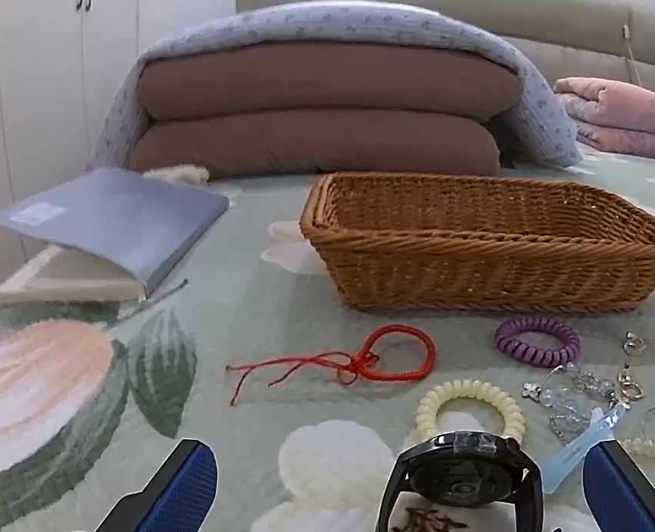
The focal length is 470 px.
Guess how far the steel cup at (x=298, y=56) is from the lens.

Not in view.

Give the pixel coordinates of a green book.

No green book in this image.

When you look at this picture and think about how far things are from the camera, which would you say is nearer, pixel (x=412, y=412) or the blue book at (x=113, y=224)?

Pixel (x=412, y=412).

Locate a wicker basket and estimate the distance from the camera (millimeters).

(x=489, y=263), 288 mm

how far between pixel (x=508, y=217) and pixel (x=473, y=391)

Approx. 253 mm.

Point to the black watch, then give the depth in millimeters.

(x=461, y=518), 166 mm

